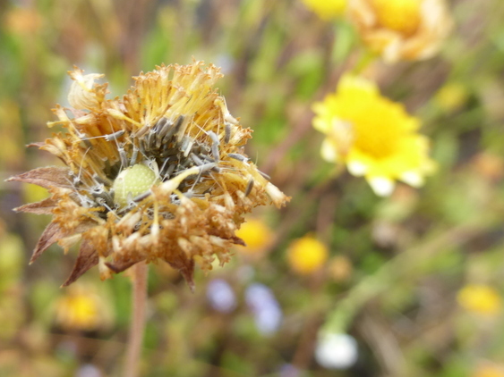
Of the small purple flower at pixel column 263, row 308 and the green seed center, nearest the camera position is the green seed center.
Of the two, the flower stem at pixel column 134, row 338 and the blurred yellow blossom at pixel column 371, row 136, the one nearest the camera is the flower stem.
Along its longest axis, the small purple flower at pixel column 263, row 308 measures 0.5 in.
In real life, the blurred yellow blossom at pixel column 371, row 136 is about 0.8 in long.
